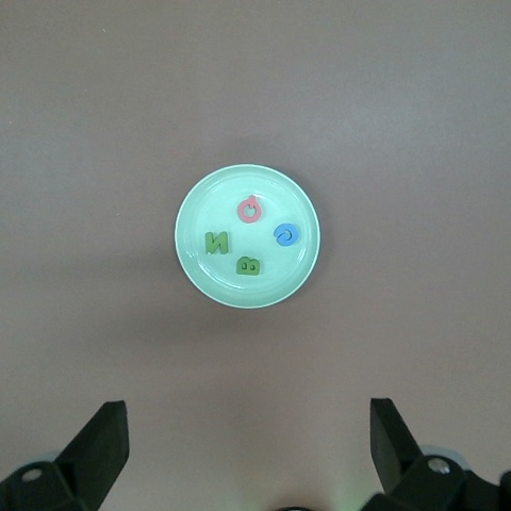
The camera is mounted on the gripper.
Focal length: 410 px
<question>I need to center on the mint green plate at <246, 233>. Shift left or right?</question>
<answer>left</answer>
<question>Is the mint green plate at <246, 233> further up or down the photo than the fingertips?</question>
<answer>up</answer>
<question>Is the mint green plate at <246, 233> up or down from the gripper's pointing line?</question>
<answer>up</answer>
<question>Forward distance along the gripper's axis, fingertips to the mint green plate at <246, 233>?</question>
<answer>42.6 centimetres</answer>
